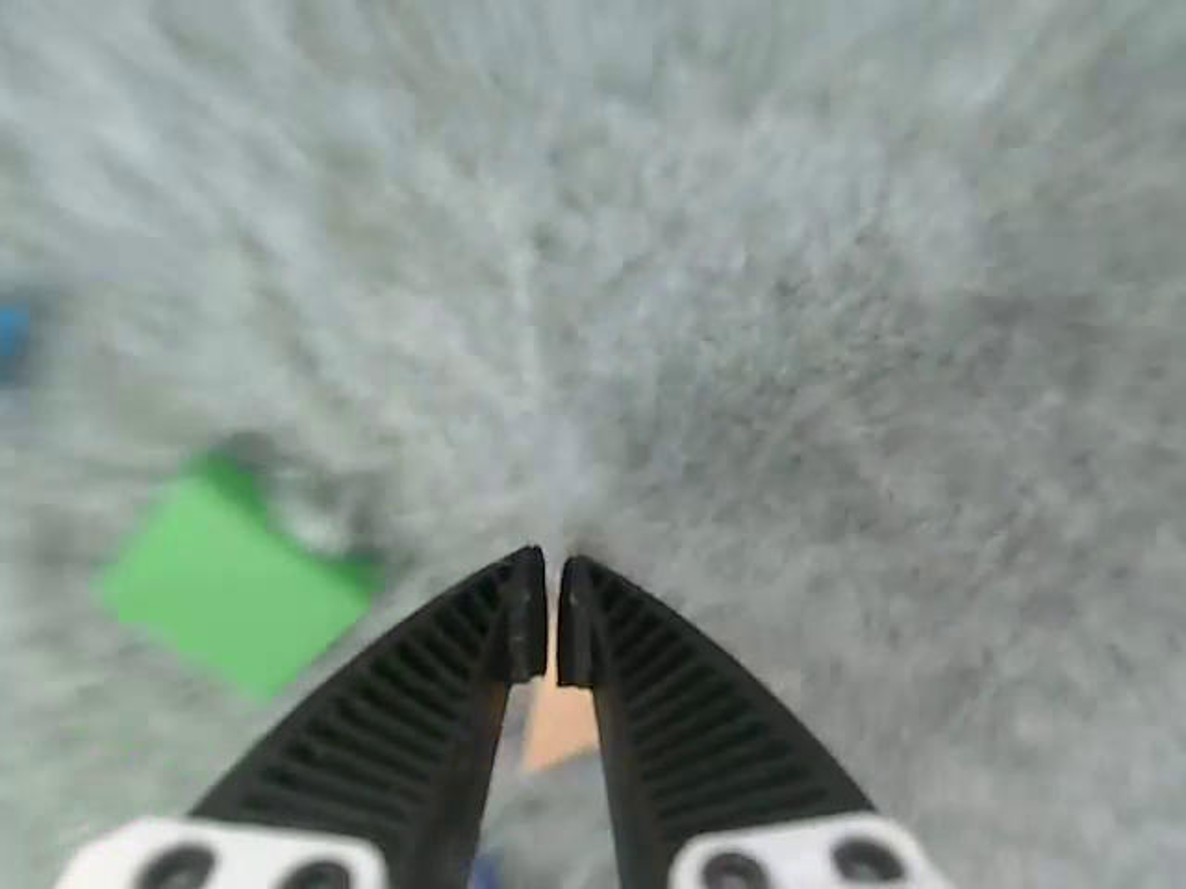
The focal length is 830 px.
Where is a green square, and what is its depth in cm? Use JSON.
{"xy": [225, 584], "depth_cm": 13.9}
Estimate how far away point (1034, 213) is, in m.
0.121
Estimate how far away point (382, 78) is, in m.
0.113
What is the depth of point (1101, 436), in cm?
13.7
